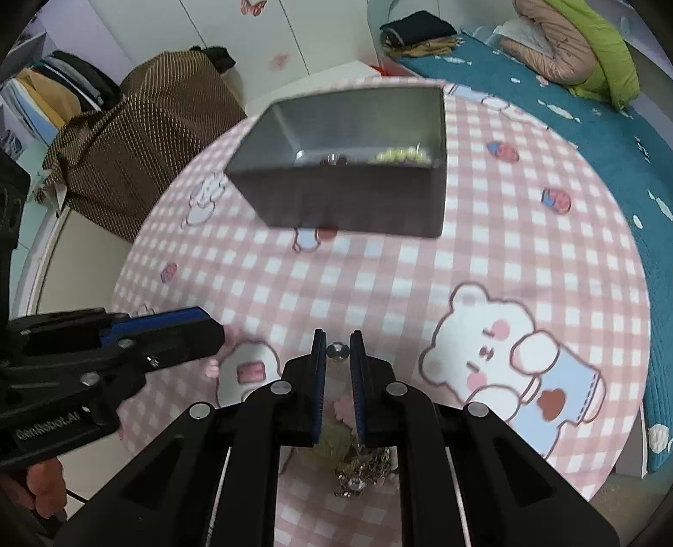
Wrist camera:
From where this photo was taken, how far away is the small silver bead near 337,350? About 13.3 cm
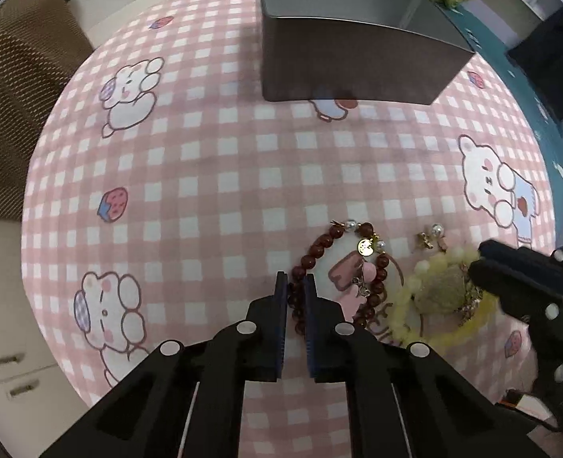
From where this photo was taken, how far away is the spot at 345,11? About 14.4 cm
